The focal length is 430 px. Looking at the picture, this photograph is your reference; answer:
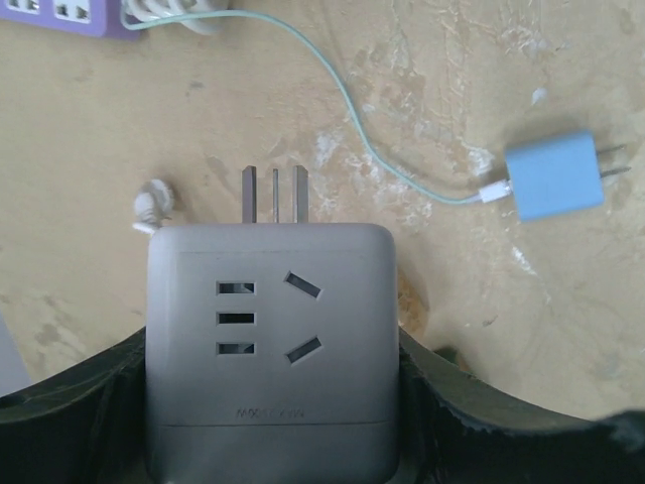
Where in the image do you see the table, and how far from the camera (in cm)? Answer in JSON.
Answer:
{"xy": [21, 202], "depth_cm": 42.7}

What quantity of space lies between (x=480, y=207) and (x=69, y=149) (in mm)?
350

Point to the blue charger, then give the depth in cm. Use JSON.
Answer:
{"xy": [555, 174], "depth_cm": 23.5}

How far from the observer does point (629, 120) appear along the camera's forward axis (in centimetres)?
23.9

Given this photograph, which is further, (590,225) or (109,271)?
(109,271)

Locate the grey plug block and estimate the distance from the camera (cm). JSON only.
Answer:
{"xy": [271, 333], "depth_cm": 9.0}

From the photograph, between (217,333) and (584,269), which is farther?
(584,269)

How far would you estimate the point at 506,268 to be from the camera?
29.0 centimetres

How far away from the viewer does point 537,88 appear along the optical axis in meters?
0.248

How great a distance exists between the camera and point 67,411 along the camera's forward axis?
64 mm

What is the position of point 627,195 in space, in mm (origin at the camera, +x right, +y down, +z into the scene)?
(174, -27, 252)

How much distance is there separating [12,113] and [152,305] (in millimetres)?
411

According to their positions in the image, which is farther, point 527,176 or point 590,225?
point 590,225

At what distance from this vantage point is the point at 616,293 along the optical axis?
27.3 centimetres

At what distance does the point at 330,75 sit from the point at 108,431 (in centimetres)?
25.3

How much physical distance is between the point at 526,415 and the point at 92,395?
0.071 metres

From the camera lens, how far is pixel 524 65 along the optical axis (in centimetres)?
24.5

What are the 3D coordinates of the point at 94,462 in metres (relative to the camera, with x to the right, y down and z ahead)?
(-0.040, 0.038, 0.073)

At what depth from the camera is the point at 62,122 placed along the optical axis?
0.371m

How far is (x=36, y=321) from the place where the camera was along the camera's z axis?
0.494 m
